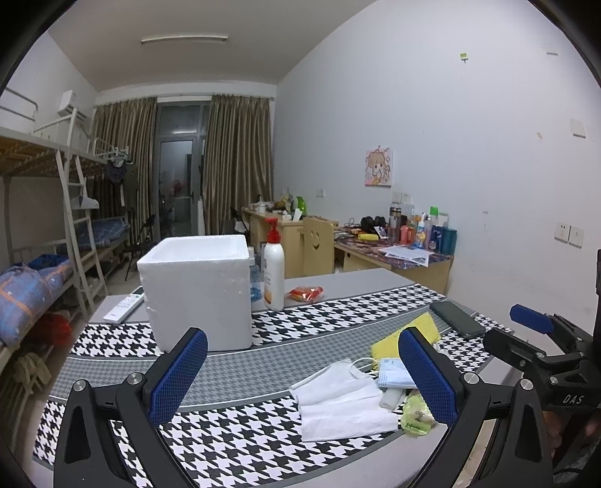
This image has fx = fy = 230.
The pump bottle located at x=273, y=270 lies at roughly 470 mm from the camera.
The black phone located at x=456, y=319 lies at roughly 433 mm from the camera.
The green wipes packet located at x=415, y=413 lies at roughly 208 mm from the camera.
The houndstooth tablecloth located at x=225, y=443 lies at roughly 185 mm from the camera.
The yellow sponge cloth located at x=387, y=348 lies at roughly 330 mm from the camera.
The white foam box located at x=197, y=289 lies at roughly 306 mm from the camera.
